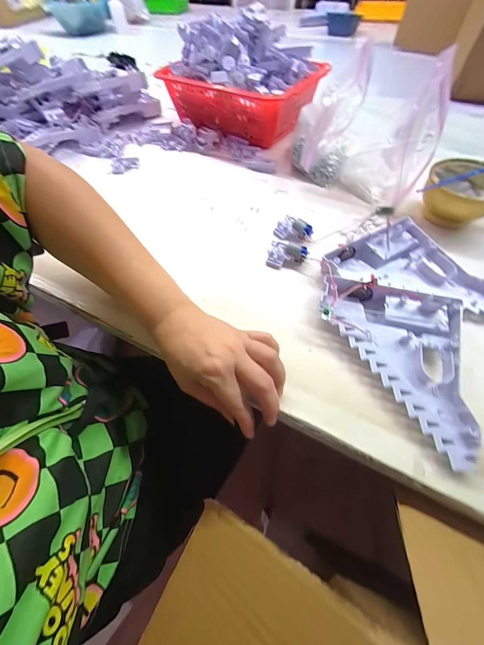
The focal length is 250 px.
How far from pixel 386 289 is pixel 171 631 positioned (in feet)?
1.183

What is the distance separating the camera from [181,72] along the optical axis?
1.587 ft

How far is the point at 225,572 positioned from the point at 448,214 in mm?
474

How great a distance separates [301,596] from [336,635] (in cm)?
2.5

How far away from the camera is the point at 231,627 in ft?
0.590

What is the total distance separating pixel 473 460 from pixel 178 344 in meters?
0.254

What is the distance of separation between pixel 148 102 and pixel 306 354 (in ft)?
2.250

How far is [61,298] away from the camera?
0.315 metres

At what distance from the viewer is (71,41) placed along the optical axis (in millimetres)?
1039

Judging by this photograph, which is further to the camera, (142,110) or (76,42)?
(76,42)

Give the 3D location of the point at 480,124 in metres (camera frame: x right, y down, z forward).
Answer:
(0.531, -0.441, 0.560)

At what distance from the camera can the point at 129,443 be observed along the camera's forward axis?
11.49 inches

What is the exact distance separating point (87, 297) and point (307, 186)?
1.244 ft

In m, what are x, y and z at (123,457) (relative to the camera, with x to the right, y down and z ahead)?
(-0.130, 0.148, 0.280)

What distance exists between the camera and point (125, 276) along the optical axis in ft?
0.791

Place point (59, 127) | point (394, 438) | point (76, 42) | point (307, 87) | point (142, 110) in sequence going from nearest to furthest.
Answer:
point (394, 438), point (307, 87), point (59, 127), point (142, 110), point (76, 42)

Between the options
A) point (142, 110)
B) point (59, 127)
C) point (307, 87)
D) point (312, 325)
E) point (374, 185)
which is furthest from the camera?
point (142, 110)

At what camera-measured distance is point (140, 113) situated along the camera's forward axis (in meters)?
0.573

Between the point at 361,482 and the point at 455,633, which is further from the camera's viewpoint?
the point at 361,482

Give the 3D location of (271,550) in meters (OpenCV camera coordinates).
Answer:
(0.023, 0.175, 0.197)

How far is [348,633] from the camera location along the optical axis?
0.147m

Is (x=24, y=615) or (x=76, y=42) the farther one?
(x=76, y=42)

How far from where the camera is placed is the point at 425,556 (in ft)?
0.582
